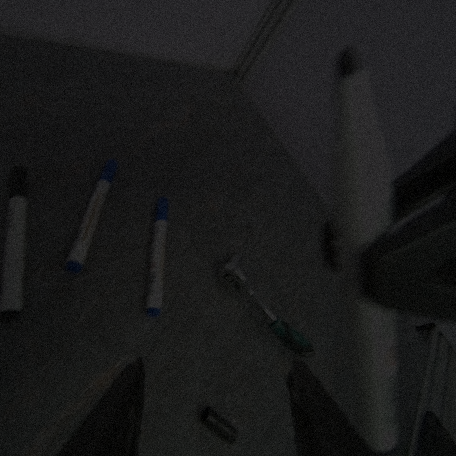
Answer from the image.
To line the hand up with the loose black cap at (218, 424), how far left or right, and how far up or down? 0.9 centimeters to the right, 16.8 centimeters down
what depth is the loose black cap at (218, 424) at 24.0 centimeters
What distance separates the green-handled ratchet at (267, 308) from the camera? 32.9 centimeters
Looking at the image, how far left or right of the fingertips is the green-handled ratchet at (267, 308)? 7.3 centimeters to the right
